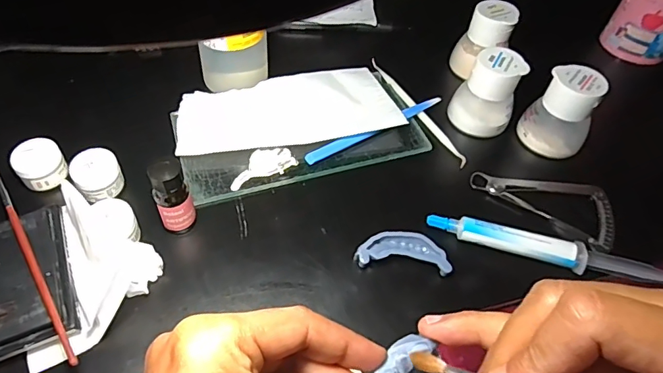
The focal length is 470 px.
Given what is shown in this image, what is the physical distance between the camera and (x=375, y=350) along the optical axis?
212 mm

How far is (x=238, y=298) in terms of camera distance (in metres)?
0.303

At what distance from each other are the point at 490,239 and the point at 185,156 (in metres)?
0.233

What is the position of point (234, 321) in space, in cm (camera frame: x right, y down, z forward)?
(-3.8, 5.1, 17.8)

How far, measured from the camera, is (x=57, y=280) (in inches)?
10.99

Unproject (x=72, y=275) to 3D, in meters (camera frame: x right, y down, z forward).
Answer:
(-0.167, 0.057, 0.290)

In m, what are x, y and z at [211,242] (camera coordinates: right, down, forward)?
(-0.086, 0.039, 0.326)

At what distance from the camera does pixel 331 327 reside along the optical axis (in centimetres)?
20.2

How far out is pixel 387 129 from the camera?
0.393m

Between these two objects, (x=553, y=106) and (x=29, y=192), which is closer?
(x=29, y=192)

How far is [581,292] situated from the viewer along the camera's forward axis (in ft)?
0.562

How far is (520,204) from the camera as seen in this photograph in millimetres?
367

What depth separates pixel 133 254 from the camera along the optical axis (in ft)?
0.983

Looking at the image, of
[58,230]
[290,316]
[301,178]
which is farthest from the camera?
[301,178]

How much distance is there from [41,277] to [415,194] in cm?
26.4

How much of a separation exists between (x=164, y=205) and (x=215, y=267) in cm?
5.5

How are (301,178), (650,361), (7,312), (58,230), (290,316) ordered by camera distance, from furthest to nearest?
(301,178), (58,230), (7,312), (290,316), (650,361)

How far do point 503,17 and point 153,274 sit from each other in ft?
1.163

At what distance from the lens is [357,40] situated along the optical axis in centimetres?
48.8

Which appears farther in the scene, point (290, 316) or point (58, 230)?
point (58, 230)

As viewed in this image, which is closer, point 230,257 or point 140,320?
point 140,320

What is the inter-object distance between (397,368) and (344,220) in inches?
5.66

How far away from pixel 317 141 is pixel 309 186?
4.1 centimetres
